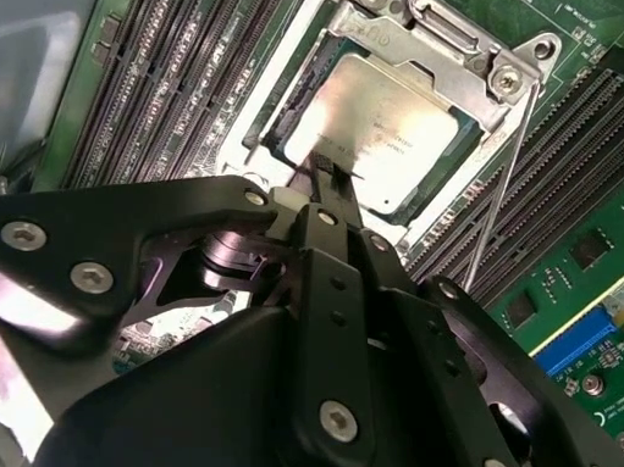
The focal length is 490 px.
more distant: the surface at [581, 435] or the surface at [60, 39]	the surface at [60, 39]
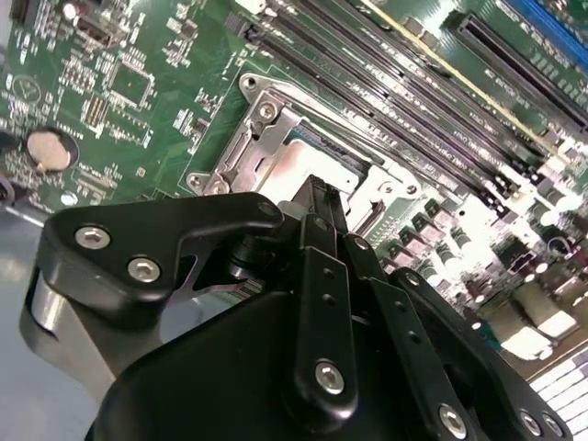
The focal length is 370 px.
more distant: the surface at [361, 307] or the surface at [90, 382]	the surface at [361, 307]
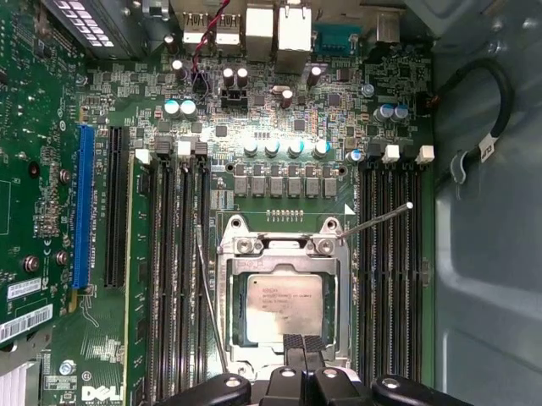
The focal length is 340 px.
more distant: the surface at [101, 177] or the surface at [518, 358]	the surface at [101, 177]
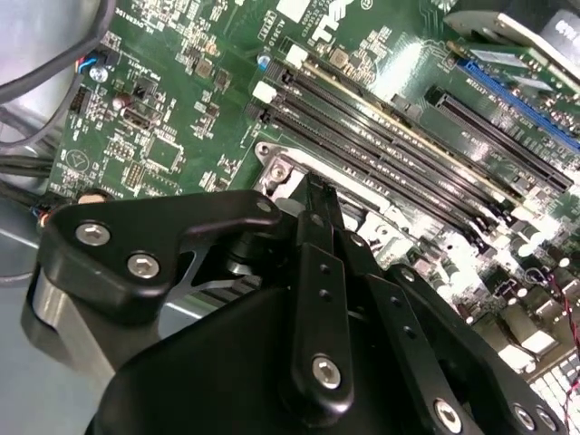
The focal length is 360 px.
more distant: the surface at [37, 163] or the surface at [79, 316]	the surface at [37, 163]
